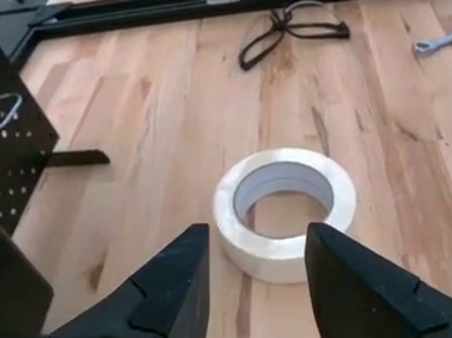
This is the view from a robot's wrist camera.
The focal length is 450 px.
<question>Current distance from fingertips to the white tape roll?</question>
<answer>28.6 cm</answer>
